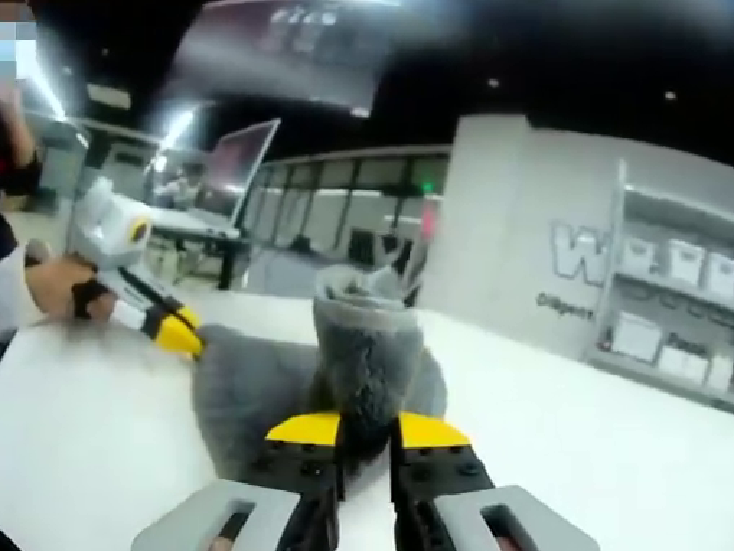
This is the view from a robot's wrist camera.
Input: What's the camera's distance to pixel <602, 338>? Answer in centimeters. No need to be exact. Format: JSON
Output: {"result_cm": 176}
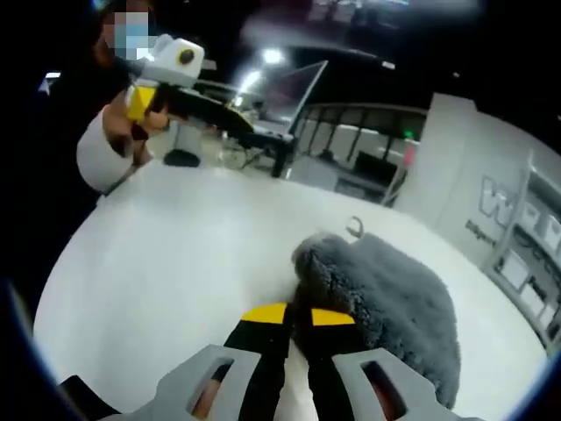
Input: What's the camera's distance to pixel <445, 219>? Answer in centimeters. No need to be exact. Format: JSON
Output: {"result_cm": 180}
